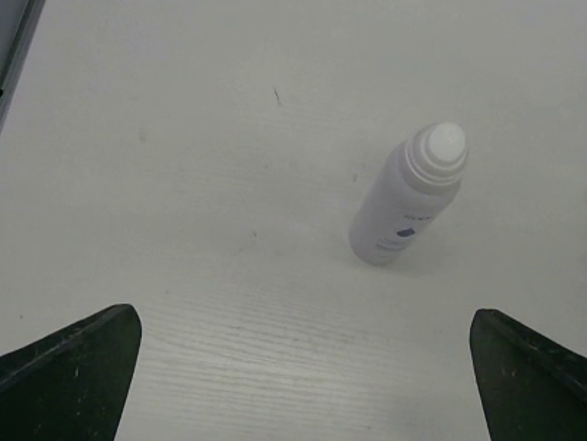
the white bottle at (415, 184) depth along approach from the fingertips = 13.2 centimetres
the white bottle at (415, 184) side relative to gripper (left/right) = Right
